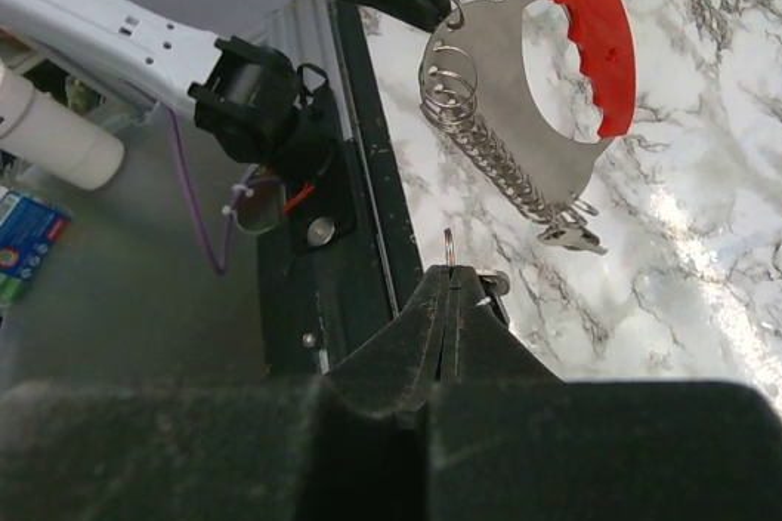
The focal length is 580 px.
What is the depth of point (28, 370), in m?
0.631
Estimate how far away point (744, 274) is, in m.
0.375
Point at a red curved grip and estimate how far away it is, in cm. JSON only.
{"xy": [599, 28], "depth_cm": 24.3}
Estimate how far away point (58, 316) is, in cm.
65.4
